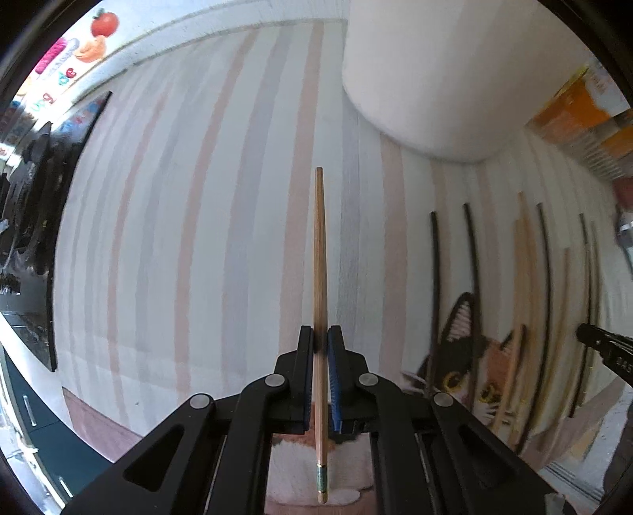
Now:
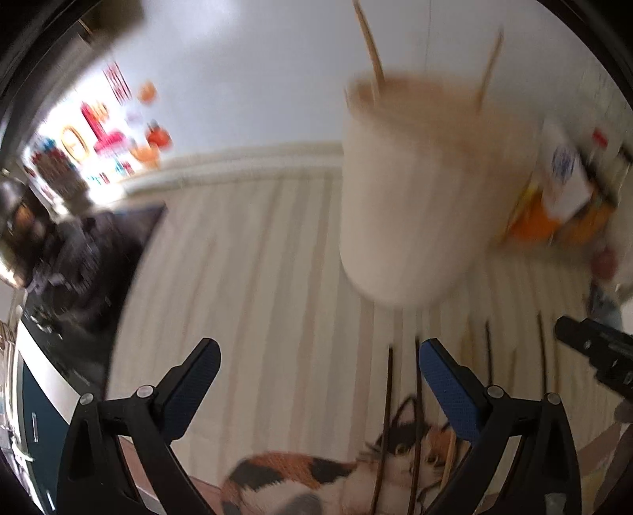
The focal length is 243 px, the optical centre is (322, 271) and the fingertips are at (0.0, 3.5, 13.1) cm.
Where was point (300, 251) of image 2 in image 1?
[282, 88]
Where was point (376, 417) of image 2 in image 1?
[418, 323]
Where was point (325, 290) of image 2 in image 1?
[324, 130]
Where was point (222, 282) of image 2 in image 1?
[170, 145]
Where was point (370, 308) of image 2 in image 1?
[396, 152]
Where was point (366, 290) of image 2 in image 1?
[387, 125]
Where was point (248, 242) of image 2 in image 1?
[208, 91]
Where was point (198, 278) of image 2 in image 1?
[140, 151]
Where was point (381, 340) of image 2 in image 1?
[416, 199]
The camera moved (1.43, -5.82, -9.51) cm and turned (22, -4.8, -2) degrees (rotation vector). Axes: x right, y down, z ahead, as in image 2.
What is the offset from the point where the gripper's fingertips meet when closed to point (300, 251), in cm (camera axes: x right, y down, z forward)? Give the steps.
In image 1: (282, 88)
Lens distortion: too large to triangulate
Estimated depth ≈ 30.2 cm
Right of the camera = (x - centre x) * depth / focal length = (300 - 322) * 30.2 / 243 = -2.7 cm
Down from the camera = (y - centre y) * depth / focal length = (251 - 271) * 30.2 / 243 = -2.5 cm
Offset = (right, down, depth) - fingertips = (-2.7, -2.5, 30.2) - (0.0, 3.5, 13.1) = (-2.7, -6.0, 17.1) cm
Between the fingers? no
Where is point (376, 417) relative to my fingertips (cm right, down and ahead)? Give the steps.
In image 1: (418, 323)
Lens distortion: significant, but it mostly cancels in the depth
With the camera's turn undone = (418, 323) rotated by (-22, 4.8, 2) degrees = (459, 445)
Shift in x = 459 - 376 = 83 px
Pixels from centre = 459 - 322 = 137 px
Depth = (focal length * move right - pixels from centre * move ahead) / shift = (243 * 1.43 - 137 * (-9.51)) / 83 = (347.49 - (-1302.87)) / 83 = 1650.36 / 83 = 19.9 cm
Right of the camera ≈ 5.1 cm
Down from the camera ≈ 14.0 cm
Offset = (right, down, depth) - fingertips = (5.1, 14.0, 19.9) - (0.0, 3.5, 13.1) = (5.1, 10.5, 6.8) cm
Between the fingers? no
